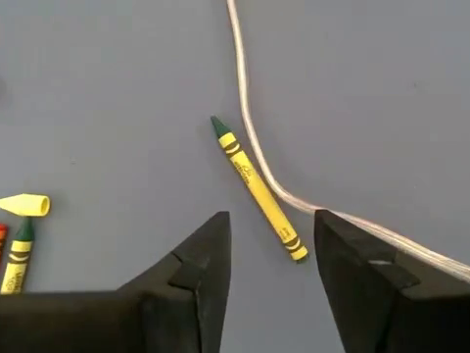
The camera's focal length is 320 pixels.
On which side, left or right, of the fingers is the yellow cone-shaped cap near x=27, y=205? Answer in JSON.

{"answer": "left"}

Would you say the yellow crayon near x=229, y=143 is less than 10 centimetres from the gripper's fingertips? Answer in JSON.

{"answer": true}

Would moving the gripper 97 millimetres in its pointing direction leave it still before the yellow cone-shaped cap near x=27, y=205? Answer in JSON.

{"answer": false}

